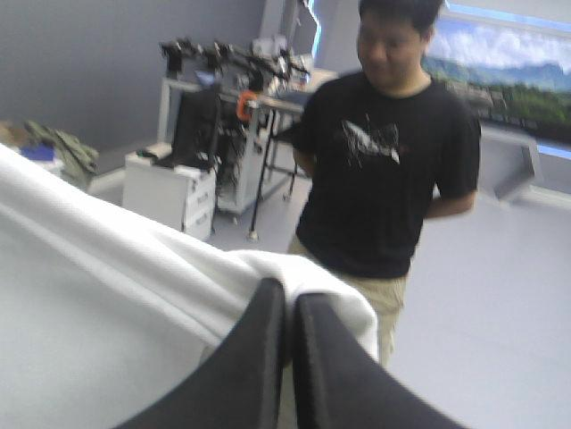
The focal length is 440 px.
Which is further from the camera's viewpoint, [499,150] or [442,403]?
[499,150]

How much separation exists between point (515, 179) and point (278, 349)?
3995 mm

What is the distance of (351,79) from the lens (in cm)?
98.8

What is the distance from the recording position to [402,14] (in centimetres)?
81.2

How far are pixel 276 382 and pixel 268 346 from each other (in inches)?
0.39

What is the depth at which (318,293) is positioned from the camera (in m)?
0.109

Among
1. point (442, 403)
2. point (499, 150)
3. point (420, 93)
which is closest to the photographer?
point (420, 93)

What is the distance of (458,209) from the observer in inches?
40.41

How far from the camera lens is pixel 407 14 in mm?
812

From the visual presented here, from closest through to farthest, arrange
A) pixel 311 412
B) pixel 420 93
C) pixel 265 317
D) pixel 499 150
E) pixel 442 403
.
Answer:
1. pixel 311 412
2. pixel 265 317
3. pixel 420 93
4. pixel 442 403
5. pixel 499 150

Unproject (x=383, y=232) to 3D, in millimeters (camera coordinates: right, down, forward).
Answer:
(234, 93, 1047)

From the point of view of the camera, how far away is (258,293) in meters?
0.107

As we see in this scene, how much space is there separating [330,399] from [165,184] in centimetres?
221.2

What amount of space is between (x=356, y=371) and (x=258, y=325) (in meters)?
0.024

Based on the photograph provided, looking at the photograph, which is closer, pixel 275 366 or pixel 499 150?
pixel 275 366

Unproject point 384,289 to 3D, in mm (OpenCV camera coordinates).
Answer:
(251, 241, 1118)

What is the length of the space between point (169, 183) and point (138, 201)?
0.201 m

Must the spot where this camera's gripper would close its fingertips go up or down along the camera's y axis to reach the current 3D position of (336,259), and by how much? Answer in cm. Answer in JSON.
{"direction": "down", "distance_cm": 13.5}

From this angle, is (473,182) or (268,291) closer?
(268,291)

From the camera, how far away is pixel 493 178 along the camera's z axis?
367.1 centimetres

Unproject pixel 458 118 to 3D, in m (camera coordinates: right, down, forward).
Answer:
(0.365, -0.159, 0.934)

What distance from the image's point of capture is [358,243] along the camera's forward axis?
1.081 meters

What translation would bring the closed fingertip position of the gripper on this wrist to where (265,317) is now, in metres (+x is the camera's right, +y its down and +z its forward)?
(-0.005, -0.006, -0.028)

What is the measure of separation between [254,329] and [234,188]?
112.07 inches

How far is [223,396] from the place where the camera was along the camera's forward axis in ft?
0.220

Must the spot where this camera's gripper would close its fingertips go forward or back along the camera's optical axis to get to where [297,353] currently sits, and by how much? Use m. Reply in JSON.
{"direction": "back", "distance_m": 0.025}

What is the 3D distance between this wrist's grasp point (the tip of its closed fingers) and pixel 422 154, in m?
0.883
